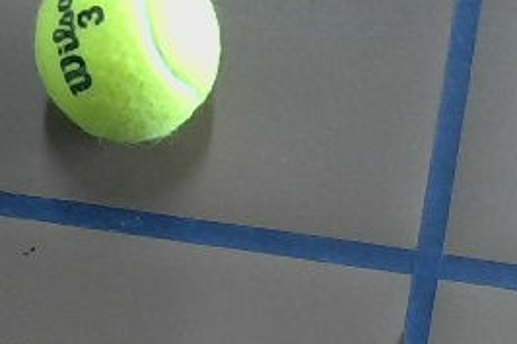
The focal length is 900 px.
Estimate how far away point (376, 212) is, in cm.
35.9
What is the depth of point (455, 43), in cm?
35.6
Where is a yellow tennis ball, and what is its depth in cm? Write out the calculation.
Pixel: (129, 37)
Edge pixels: (35, 44), (218, 44)
Size in pixels = 218 - 35 = 183 px
Actual size ≈ 6.4 cm
Distance = focal length × actual size / size in pixels = 900 × 6.4 / 183 = 31.5 cm
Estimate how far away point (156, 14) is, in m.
0.299
